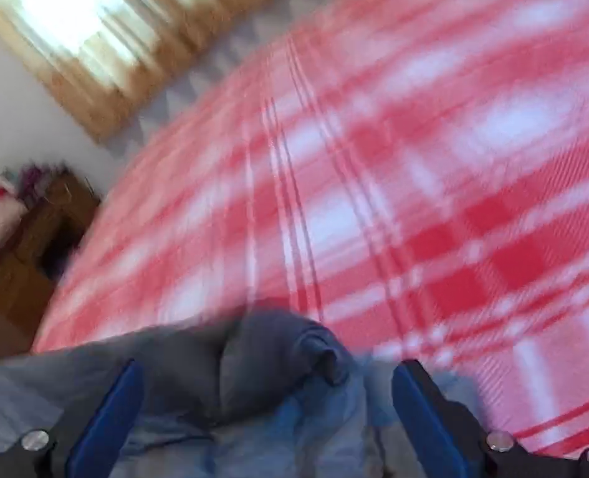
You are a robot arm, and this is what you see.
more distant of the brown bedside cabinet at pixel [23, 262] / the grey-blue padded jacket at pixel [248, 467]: the brown bedside cabinet
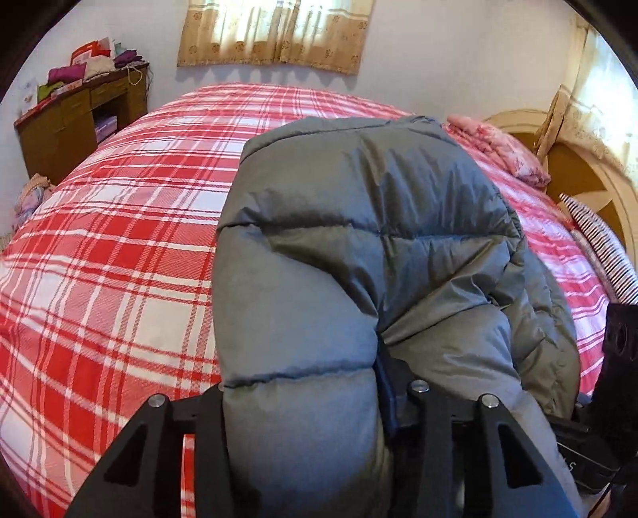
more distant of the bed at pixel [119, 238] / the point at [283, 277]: the bed at pixel [119, 238]
